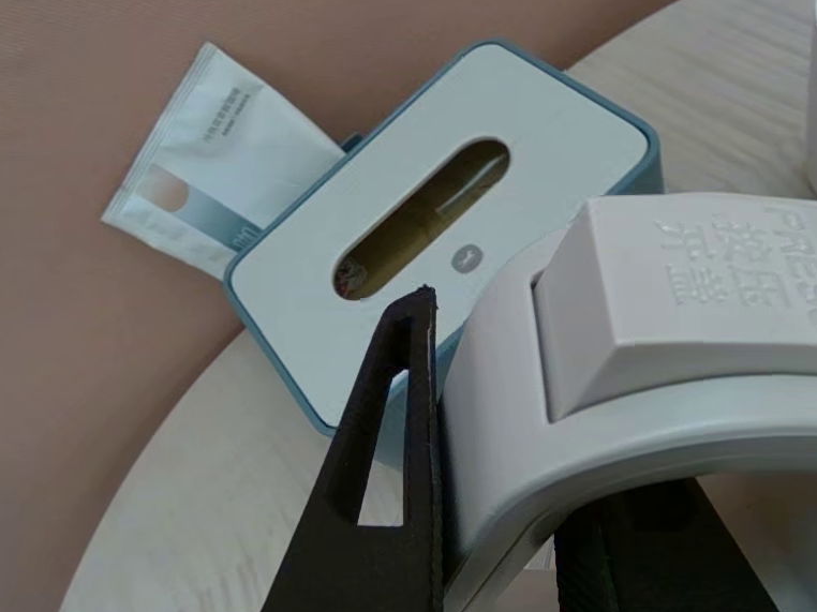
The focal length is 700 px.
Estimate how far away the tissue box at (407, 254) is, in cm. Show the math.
Real span ≈ 17.5 cm
Edges: (276, 369), (594, 92)
Span in the image = sqrt((594 - 276)^2 + (369 - 92)^2) = 422 px
Distance from the camera = focal length * real span / span in the image = 700 * 17.5 / 422 = 29.0 cm
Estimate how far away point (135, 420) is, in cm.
45.7
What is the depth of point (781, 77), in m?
0.355
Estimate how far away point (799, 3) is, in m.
0.367
